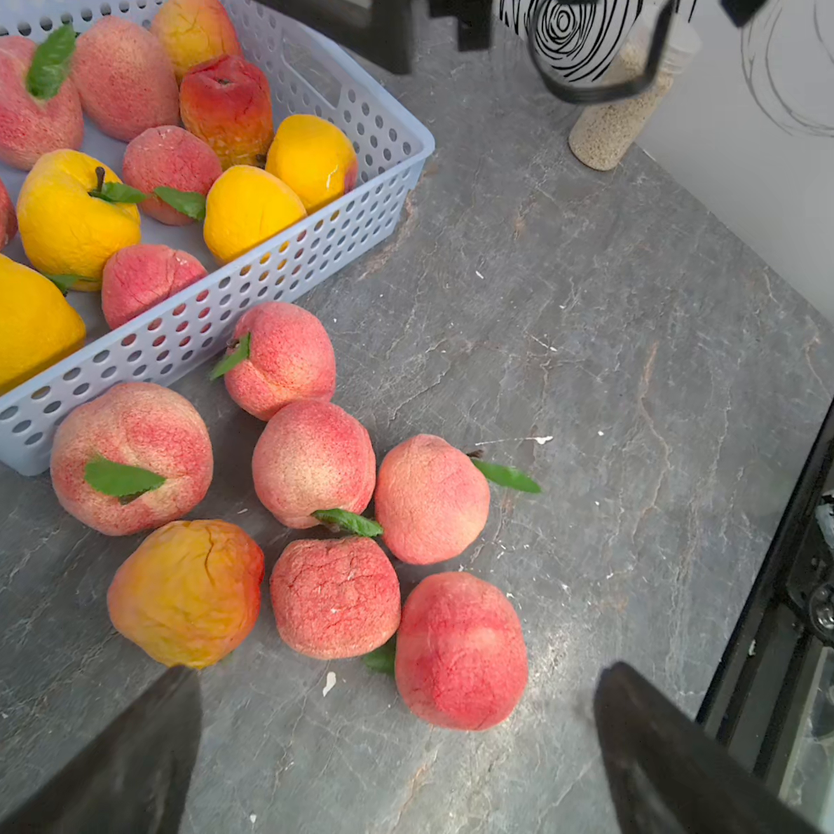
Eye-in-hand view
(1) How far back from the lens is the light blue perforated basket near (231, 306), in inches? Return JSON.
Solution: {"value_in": 11.5}
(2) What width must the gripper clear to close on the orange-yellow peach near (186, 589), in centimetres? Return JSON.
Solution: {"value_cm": 6.4}
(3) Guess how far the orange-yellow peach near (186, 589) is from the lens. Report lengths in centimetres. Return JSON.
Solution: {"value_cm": 20.9}
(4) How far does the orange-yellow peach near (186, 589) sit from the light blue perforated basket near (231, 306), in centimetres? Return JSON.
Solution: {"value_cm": 15.9}
